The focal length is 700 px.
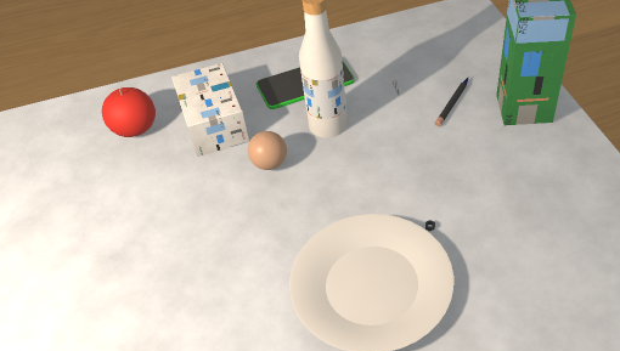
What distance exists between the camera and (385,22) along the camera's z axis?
49.37 inches

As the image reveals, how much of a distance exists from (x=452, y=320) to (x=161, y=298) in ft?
1.206

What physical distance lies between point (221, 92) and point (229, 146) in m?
0.080

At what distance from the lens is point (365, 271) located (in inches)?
35.56

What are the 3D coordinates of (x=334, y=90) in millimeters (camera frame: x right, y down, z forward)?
(36, -122, 1010)

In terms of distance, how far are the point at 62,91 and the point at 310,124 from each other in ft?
5.924

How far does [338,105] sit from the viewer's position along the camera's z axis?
1.034 meters

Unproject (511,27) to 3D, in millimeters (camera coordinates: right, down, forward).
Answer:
(281, -208, 962)

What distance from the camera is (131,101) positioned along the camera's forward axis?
1.071 metres

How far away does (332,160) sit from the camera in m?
1.043

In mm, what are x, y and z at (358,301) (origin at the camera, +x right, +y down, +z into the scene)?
(60, 157, 875)

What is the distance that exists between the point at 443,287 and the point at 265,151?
317 millimetres

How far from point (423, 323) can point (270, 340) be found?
18.5 centimetres

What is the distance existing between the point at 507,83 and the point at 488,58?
16.5cm

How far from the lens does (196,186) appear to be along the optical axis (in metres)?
1.036

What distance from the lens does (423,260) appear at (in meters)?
0.897

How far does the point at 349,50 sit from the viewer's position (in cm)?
121.1

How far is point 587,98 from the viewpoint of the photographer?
7.716 feet
